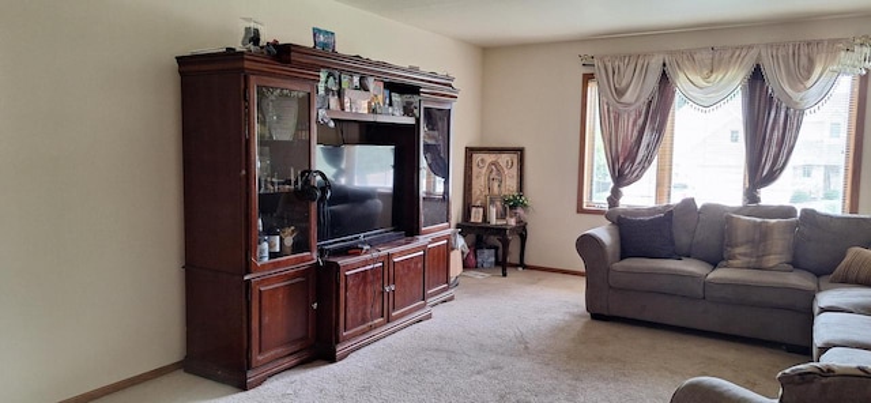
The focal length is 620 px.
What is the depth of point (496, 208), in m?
6.47
